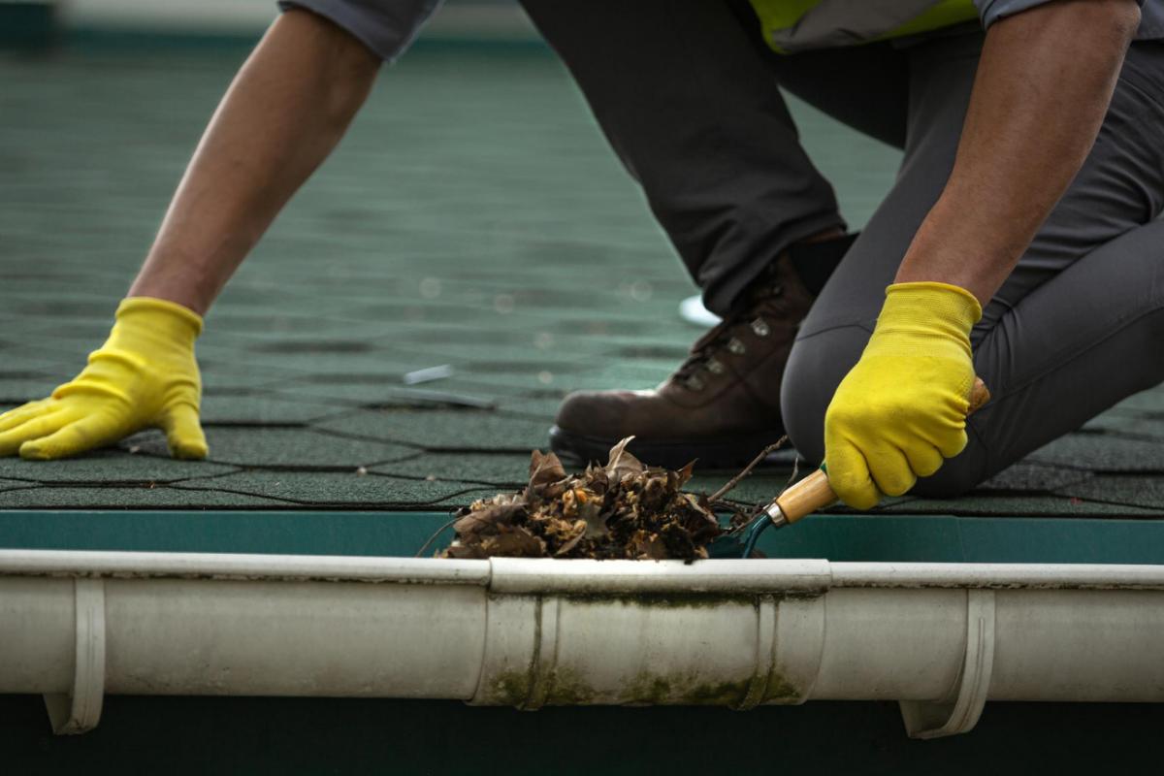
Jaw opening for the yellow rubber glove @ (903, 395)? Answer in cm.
9cm
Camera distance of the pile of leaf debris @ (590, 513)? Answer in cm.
163cm
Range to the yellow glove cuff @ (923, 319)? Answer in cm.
175cm
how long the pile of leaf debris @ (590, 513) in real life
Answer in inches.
7in
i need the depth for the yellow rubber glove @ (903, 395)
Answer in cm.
172cm
